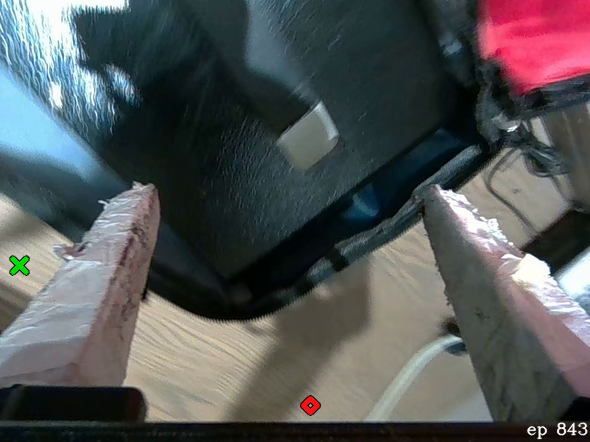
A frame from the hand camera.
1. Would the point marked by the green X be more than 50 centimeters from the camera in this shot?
no
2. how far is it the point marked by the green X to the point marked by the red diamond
41.5 centimeters
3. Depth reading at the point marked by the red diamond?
56.0 centimeters
